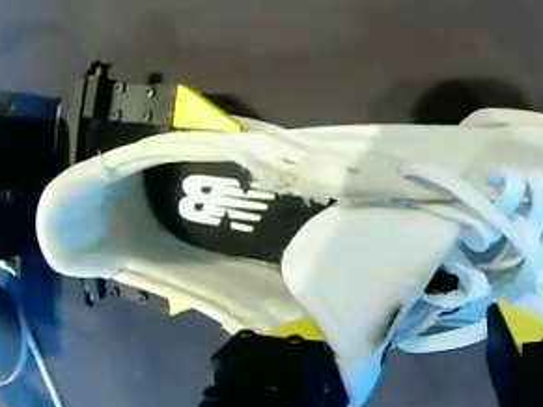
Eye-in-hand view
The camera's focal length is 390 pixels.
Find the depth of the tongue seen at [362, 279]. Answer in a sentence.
The depth of the tongue seen at [362, 279] is 113 mm.

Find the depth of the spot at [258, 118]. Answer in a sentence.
The depth of the spot at [258, 118] is 227 mm.

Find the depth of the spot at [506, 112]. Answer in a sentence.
The depth of the spot at [506, 112] is 162 mm.

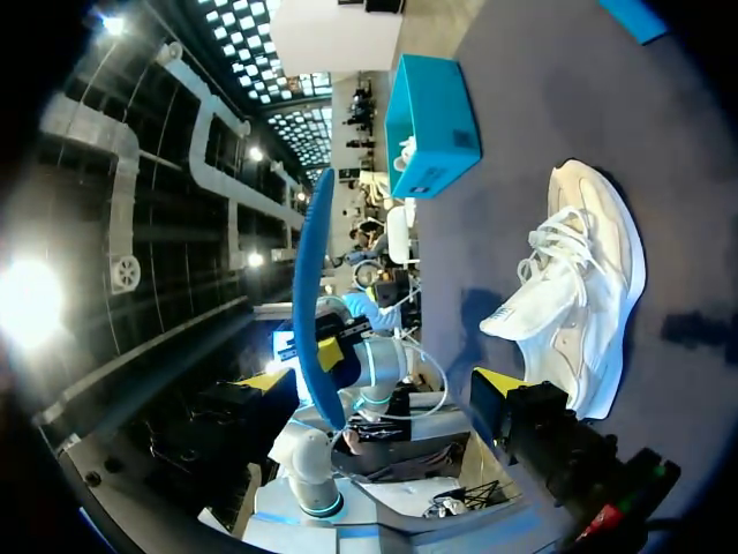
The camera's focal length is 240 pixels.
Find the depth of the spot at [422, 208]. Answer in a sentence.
The depth of the spot at [422, 208] is 904 mm.

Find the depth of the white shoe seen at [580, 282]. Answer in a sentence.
The depth of the white shoe seen at [580, 282] is 145 mm.

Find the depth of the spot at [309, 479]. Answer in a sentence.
The depth of the spot at [309, 479] is 397 mm.

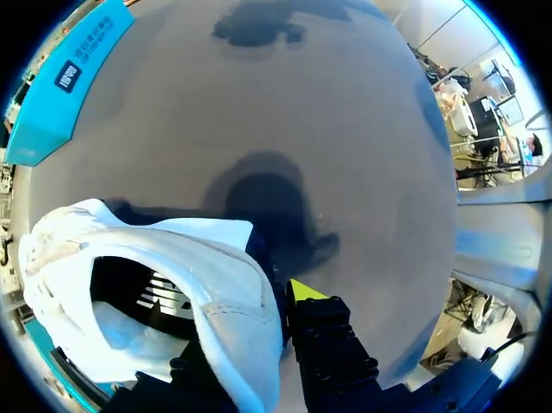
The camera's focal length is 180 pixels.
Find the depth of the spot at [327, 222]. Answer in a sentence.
The depth of the spot at [327, 222] is 169 mm.

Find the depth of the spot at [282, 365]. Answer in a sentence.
The depth of the spot at [282, 365] is 161 mm.

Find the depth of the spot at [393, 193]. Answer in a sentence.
The depth of the spot at [393, 193] is 176 mm.

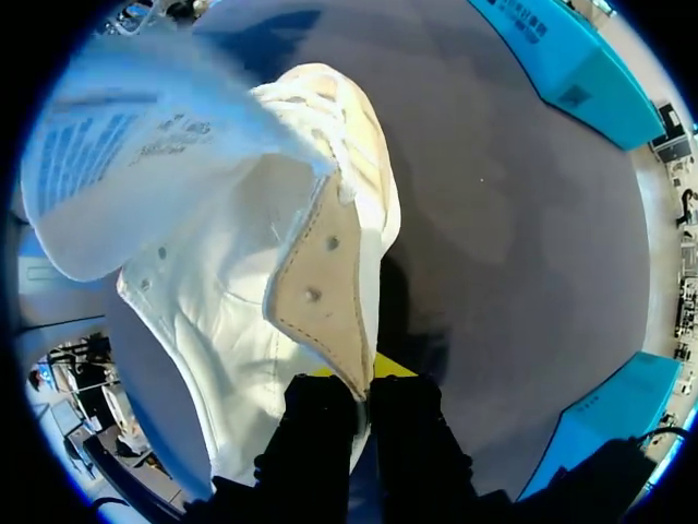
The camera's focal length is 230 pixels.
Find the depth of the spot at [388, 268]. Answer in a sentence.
The depth of the spot at [388, 268] is 170 mm.

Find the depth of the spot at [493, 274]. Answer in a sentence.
The depth of the spot at [493, 274] is 169 mm.

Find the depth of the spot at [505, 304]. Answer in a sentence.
The depth of the spot at [505, 304] is 169 mm.

